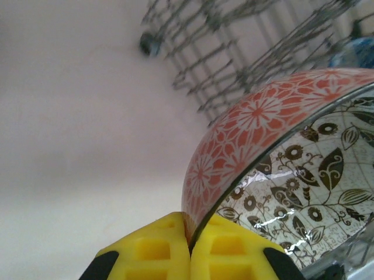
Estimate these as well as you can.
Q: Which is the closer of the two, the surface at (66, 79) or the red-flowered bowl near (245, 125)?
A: red-flowered bowl near (245, 125)
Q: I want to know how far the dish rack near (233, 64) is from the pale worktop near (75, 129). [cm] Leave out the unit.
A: 28.6
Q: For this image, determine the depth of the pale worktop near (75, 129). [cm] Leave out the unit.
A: 28.9
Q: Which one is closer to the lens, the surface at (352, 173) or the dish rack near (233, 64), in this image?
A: surface at (352, 173)
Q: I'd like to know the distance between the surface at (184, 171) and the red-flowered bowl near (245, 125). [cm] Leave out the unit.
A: 29.6
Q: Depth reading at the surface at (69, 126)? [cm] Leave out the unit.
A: 28.5
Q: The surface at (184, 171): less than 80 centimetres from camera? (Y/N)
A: Y
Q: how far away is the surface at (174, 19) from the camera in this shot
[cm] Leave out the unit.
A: 36.5
